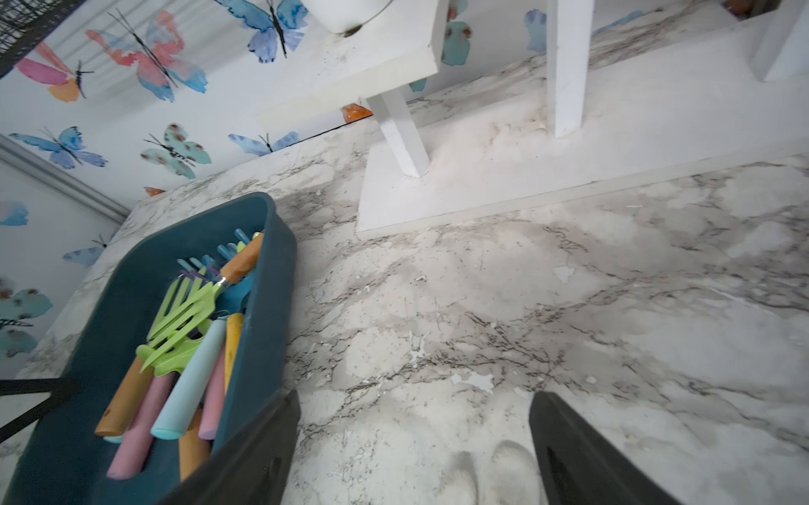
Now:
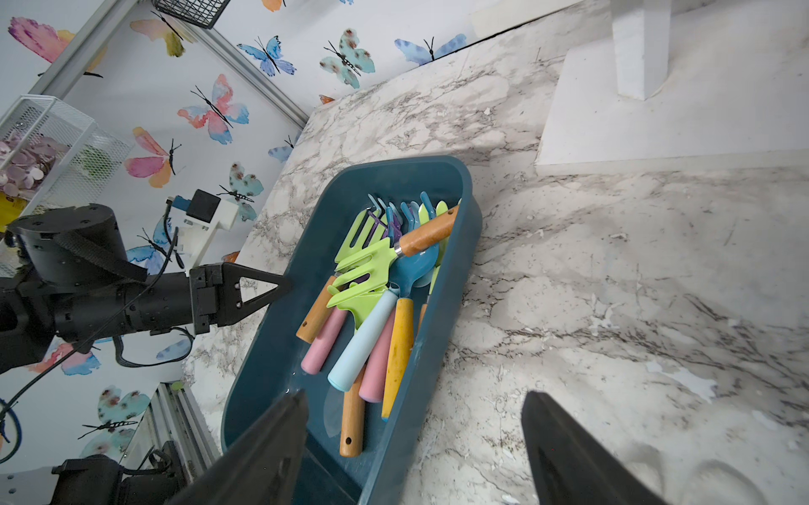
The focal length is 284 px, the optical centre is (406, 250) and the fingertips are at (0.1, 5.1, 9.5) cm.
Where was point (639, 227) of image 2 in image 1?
[432, 268]
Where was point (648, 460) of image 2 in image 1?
[463, 465]
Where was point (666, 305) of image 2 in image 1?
[456, 325]
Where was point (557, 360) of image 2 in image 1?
[390, 402]
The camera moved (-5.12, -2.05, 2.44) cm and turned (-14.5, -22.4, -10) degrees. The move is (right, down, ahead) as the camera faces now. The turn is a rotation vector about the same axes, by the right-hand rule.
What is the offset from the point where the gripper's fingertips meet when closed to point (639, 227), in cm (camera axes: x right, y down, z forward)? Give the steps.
Same point in image 1: (432, 268)
Lens distortion: small
With the camera's turn undone = (432, 268) rotated by (14.5, 22.4, 10) degrees = (559, 208)
Shift in x = 559 − 639 = -80 px
Pixels from centre = 559 − 406 = 153 px
Depth = (focal length × move right − pixels from centre × move ahead) ÷ shift = (284 × (-5.12) − 153 × 2.44) ÷ (-80) = (-1454.08 − 373.32) ÷ (-80) = -1827.4 ÷ (-80) = 22.8 cm
Right of the camera = (x − centre x) × depth ÷ focal length = (639 − 406) × 22.8 ÷ 284 = 18.7 cm
Down from the camera = (y − centre y) × depth ÷ focal length = (227 − 250) × 22.8 ÷ 284 = -1.8 cm
Offset = (right, down, depth) − fingertips = (18.7, -1.8, 22.8) − (0.1, 5.1, 9.5) = (18.6, -6.9, 13.3) cm
Between the fingers? no
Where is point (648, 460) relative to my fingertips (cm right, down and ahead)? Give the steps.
Same point in image 1: (463, 465)
Lens distortion: small
With the camera's turn undone = (463, 465) rotated by (14.5, 22.4, 10) degrees = (541, 403)
Shift in x = 541 − 648 = -107 px
Pixels from centre = 541 − 406 = 135 px
Depth = (focal length × move right − pixels from centre × move ahead) ÷ shift = (284 × (-5.12) − 135 × 2.44) ÷ (-107) = (-1454.08 − 329.4) ÷ (-107) = -1783.48 ÷ (-107) = 16.7 cm
Right of the camera ≈ 14.3 cm
Down from the camera ≈ 11.6 cm
Offset = (right, down, depth) − fingertips = (14.3, 11.6, 16.7) − (0.1, 5.1, 9.5) = (14.2, 6.5, 7.2) cm
Between the fingers? no
